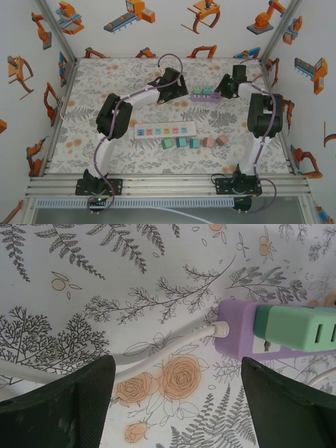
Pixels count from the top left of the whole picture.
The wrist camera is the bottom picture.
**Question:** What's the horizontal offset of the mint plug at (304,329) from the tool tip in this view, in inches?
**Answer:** right by 3.2 in

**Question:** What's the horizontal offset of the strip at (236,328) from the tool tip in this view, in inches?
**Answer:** right by 1.9 in

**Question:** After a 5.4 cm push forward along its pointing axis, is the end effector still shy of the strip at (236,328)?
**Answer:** no

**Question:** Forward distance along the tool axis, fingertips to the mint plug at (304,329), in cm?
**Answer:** approx. 1.4 cm

